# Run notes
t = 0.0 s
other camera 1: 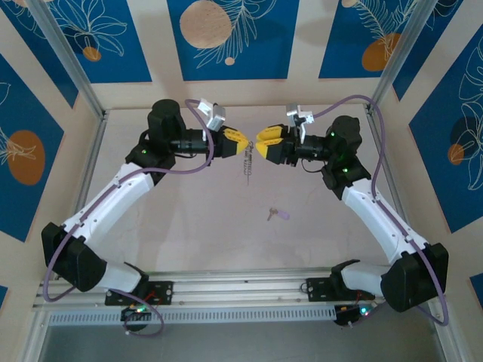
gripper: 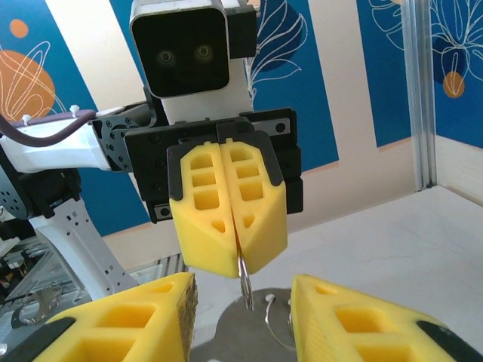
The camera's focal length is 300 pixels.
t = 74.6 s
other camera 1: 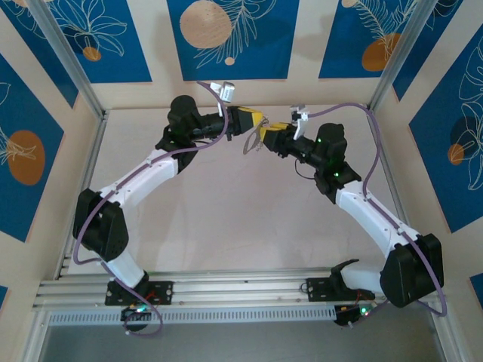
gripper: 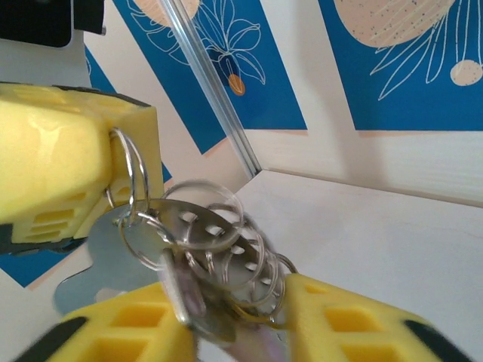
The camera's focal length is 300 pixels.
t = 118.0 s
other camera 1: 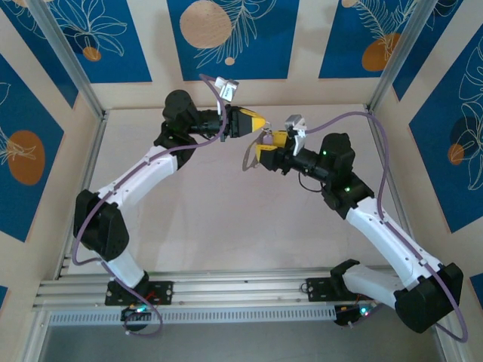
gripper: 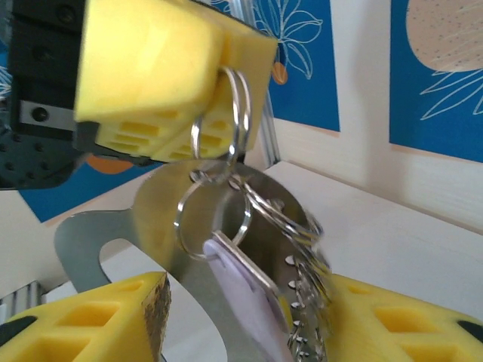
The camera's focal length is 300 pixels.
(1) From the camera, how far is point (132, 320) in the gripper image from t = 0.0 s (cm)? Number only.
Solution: 7.3
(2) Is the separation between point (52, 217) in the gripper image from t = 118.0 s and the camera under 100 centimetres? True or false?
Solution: True
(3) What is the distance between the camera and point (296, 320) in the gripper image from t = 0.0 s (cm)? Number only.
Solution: 8.6
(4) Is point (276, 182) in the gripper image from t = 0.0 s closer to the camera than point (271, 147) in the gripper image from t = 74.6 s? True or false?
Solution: True
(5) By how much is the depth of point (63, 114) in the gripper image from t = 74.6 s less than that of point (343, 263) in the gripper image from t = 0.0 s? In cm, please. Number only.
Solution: 56.4
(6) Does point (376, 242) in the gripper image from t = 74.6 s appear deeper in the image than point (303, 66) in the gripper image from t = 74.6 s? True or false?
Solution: False
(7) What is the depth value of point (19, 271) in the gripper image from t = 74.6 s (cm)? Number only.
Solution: 63.0
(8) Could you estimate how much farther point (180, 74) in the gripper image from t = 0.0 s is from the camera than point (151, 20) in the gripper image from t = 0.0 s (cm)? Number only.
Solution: 2.2
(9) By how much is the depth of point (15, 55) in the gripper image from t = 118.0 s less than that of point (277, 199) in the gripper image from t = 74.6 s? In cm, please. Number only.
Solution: 62.6
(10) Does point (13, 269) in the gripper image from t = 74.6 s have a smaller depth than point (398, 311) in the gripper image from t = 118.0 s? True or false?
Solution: False
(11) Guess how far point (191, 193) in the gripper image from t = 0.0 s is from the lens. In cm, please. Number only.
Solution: 12.5
